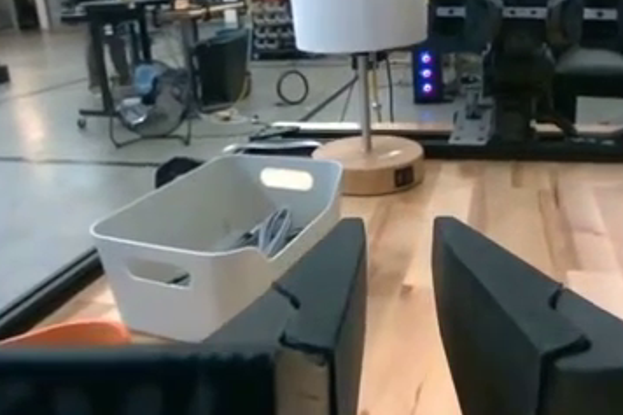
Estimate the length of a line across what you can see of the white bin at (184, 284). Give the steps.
Actual span ≈ 19.4 cm
Edge pixels: (116, 298), (340, 178)
Apparent span = √((340 − 116)² + (298 − 178)²) = 254 px
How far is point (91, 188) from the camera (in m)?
2.75
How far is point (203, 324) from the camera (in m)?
0.39
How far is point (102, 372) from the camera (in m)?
0.04
